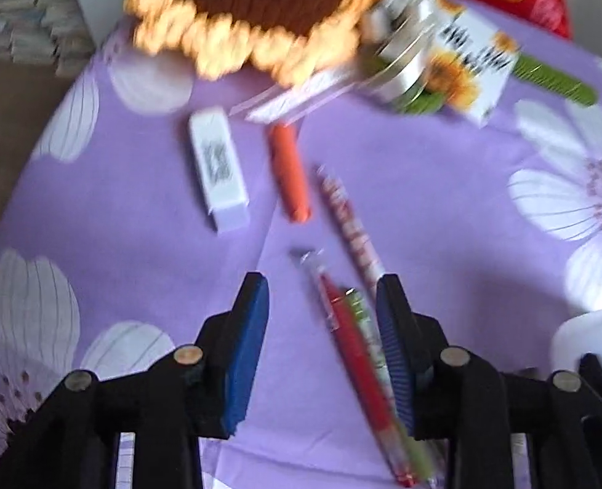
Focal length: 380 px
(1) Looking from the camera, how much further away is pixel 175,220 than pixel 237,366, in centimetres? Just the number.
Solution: 12.7
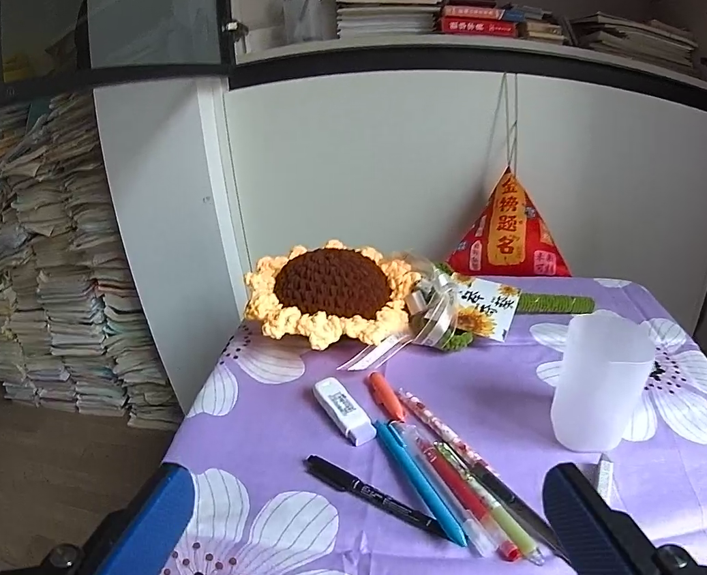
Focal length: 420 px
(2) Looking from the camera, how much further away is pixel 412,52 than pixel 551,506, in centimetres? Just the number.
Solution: 54.9
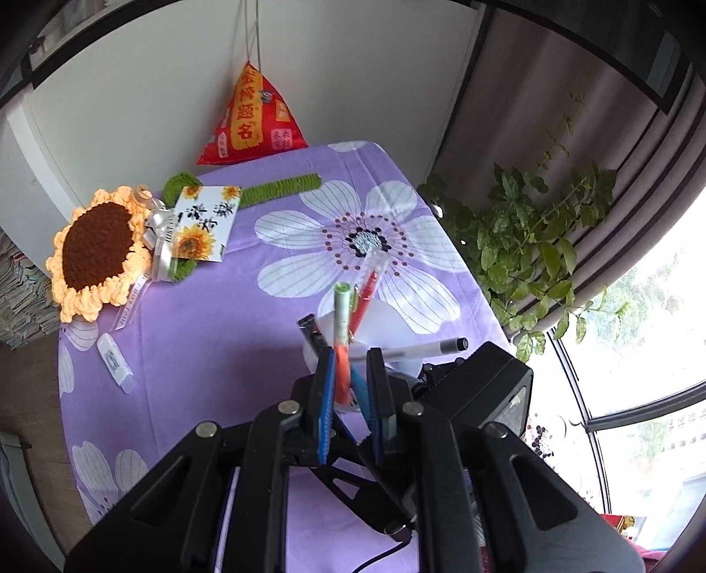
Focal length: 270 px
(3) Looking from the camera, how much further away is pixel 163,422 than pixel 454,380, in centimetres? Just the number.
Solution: 9.1
